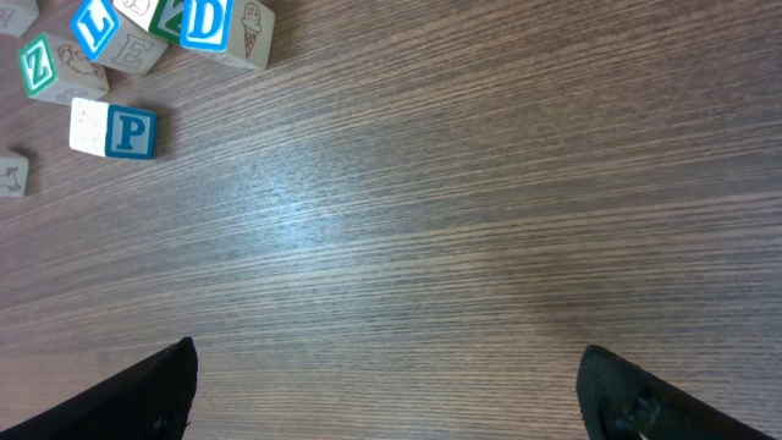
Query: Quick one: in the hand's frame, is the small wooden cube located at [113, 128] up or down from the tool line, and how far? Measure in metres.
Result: Move 0.026 metres up.
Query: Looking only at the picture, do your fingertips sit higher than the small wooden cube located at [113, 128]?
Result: No.
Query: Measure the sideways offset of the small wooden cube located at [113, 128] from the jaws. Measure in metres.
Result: 0.154 metres left.
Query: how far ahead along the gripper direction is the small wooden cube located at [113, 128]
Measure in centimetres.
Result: Estimated 14.7 centimetres.
